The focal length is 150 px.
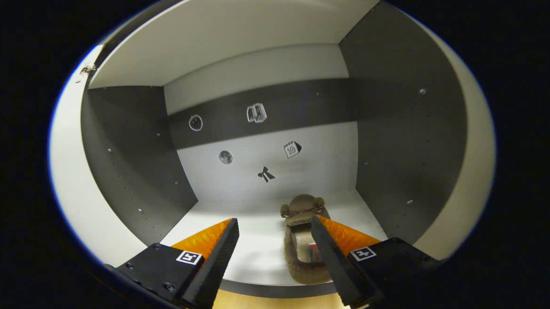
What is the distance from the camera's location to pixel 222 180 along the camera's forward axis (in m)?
0.417

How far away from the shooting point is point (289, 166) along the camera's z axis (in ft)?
1.255

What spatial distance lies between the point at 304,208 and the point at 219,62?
443 mm

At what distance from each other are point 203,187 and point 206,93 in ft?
1.060

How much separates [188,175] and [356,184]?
1.692ft

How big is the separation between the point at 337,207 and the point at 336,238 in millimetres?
273

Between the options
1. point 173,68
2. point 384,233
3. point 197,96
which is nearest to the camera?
point 384,233

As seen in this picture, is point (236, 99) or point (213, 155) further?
point (213, 155)

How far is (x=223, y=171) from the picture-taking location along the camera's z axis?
0.406 m

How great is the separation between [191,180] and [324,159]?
40.9 cm

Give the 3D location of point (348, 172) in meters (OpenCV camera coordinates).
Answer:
(0.202, 0.056, 0.372)

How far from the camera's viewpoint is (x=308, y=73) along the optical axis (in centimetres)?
30.3

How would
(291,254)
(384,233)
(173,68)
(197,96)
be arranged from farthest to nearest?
(197,96), (173,68), (384,233), (291,254)

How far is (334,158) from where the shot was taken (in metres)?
0.363

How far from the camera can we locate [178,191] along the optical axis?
0.372 meters

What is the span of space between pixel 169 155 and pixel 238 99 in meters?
0.270

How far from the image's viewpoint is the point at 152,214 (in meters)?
0.245

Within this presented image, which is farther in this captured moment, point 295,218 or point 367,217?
point 367,217

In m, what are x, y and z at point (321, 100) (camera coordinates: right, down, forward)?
(0.111, -0.144, 0.322)

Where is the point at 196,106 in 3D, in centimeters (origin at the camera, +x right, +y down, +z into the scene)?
(-21.5, -14.9, 35.0)

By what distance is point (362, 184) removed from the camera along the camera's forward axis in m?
0.327

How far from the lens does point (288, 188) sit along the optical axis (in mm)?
404

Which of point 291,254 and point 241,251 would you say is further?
point 241,251
